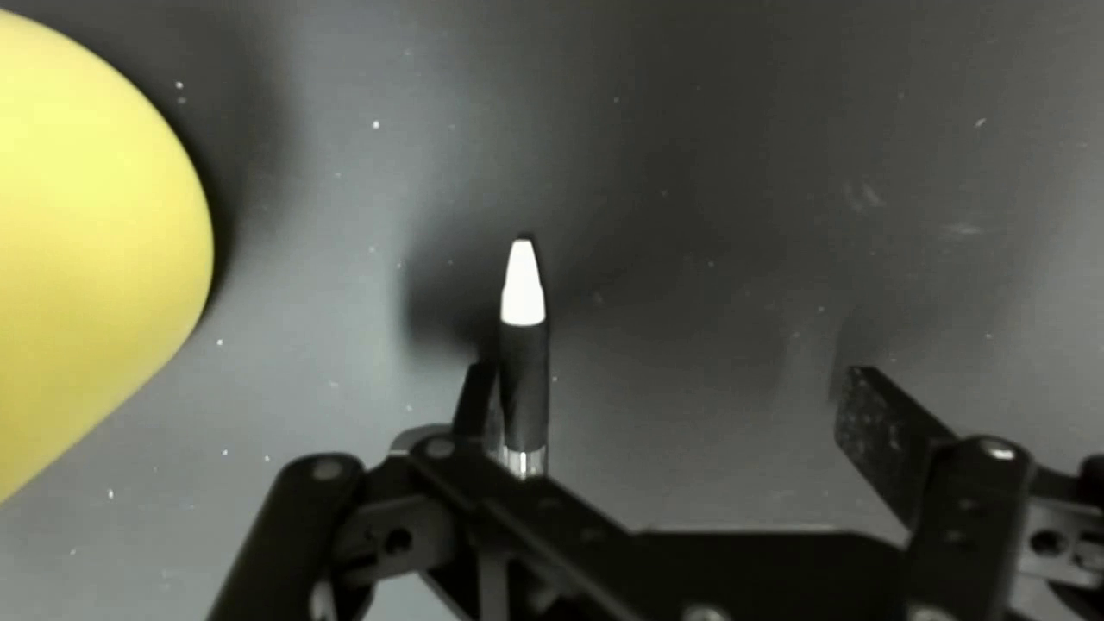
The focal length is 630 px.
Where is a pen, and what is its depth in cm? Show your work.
Position in the image: (523, 317)
Edge pixels: (500, 358), (548, 358)
Span in pixels = 548 - 500 = 48 px
Real span ≈ 1.2 cm
Depth = focal length × real span / span in pixels = 630 × 1.2 / 48 = 15.8 cm
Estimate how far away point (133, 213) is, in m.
0.112
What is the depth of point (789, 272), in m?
0.163
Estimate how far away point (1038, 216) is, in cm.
16.3
